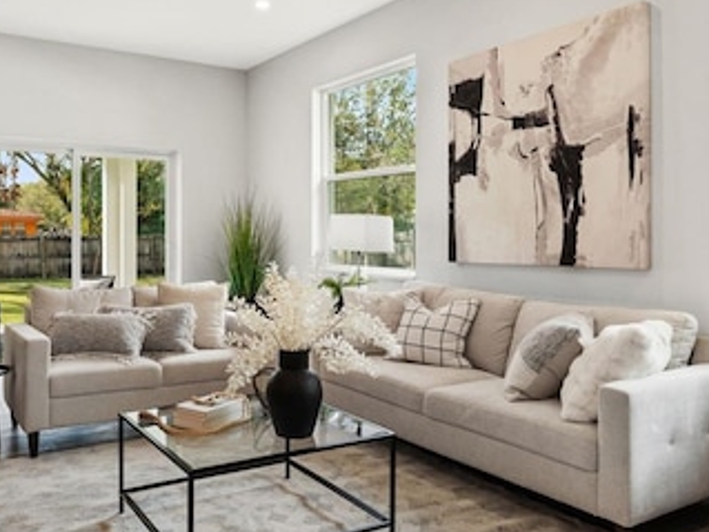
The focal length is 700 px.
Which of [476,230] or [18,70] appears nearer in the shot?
[476,230]

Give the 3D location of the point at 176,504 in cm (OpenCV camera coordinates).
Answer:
(-75, 100, 292)

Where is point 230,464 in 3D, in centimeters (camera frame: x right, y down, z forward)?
(-41, 64, 228)

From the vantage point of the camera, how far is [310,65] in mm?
5791

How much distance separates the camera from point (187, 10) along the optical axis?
193 inches

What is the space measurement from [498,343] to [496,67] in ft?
5.14

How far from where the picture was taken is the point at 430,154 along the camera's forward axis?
4641 millimetres

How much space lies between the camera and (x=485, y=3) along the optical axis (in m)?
4.19

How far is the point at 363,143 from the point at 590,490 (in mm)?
3345

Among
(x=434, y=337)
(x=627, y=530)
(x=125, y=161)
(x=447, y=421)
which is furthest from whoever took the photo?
(x=125, y=161)

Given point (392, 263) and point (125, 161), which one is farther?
point (125, 161)

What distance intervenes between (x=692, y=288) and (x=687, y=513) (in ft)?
3.10

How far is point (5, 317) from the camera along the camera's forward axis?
18.3ft

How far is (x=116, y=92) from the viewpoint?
5.95m

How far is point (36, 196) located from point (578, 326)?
4569 mm

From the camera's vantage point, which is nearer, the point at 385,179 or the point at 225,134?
the point at 385,179

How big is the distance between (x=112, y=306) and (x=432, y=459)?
7.01 feet

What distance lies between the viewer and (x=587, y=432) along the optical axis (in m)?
2.68

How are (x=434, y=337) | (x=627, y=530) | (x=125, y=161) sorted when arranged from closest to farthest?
(x=627, y=530), (x=434, y=337), (x=125, y=161)

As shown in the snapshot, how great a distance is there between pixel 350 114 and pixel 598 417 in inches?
138

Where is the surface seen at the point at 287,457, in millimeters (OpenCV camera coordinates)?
(-236, 655, 2425)

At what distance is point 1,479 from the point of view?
319cm

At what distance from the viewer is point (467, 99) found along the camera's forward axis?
427 cm
